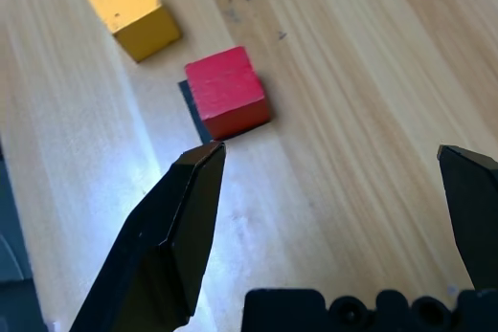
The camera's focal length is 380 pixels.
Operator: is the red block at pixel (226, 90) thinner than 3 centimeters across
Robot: no
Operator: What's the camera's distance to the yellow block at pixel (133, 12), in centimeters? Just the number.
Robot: 24.4
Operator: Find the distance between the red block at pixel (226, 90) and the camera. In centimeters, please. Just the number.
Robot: 22.7
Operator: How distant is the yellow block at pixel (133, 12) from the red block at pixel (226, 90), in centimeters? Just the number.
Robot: 8.4
